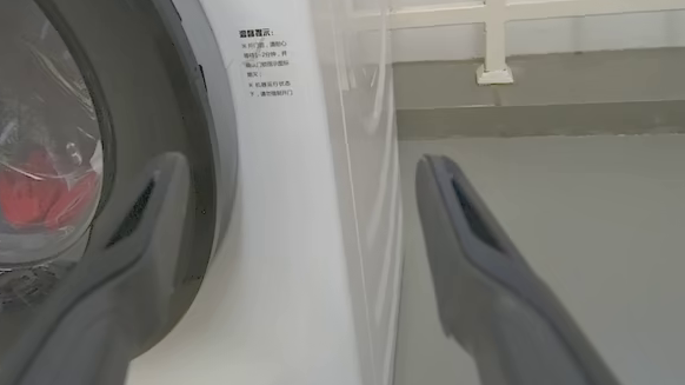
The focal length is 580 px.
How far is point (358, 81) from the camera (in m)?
0.507
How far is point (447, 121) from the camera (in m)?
1.242
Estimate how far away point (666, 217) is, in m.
0.907
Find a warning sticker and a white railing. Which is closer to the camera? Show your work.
Warning sticker: pixel (265, 46), depth: about 36.6 cm
White railing: pixel (496, 11), depth: about 127.6 cm
Depths: 36.6 < 127.6
Closer: warning sticker
